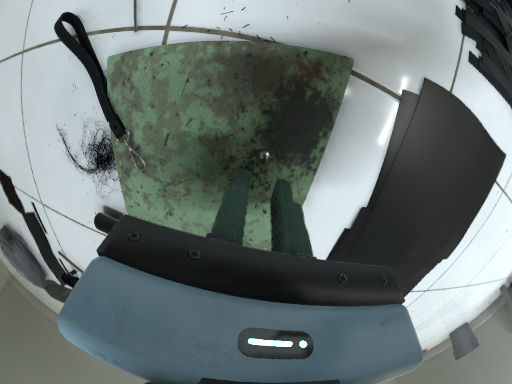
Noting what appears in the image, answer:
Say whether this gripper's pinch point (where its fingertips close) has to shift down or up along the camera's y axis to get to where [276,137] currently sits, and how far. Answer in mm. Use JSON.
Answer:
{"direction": "up", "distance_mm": 42}

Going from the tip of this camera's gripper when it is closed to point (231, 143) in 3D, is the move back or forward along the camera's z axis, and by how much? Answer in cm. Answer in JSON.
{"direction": "forward", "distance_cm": 2.3}

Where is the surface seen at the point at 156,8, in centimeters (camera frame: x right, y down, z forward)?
(-9.2, -17.0, 11.7)

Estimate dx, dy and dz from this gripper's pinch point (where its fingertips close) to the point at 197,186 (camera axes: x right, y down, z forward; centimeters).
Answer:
(-6.3, -0.1, 4.7)

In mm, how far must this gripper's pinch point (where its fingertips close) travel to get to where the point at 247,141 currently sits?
46

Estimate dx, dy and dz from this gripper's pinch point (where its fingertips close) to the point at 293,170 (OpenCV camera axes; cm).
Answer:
(3.1, -1.5, 3.3)

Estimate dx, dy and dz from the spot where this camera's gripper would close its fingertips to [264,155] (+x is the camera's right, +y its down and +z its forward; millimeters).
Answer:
(3, -27, 22)

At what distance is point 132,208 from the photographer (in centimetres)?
22.1

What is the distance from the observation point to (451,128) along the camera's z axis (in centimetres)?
15.2

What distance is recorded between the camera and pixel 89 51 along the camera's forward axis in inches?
5.12

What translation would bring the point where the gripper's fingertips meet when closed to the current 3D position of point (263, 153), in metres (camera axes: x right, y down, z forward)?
(0.003, -0.029, 0.025)

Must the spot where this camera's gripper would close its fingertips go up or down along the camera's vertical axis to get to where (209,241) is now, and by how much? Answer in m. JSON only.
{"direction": "down", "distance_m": 0.021}

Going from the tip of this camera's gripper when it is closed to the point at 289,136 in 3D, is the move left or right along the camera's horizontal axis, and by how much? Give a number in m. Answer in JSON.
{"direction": "right", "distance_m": 0.025}

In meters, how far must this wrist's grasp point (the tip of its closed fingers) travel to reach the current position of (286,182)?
0.020

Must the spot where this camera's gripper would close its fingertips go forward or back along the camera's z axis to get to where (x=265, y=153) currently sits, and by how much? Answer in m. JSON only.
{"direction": "forward", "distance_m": 0.025}

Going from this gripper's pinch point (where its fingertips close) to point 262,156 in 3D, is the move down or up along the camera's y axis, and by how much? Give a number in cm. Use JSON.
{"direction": "up", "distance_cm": 2.7}

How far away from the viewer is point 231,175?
19.2 cm
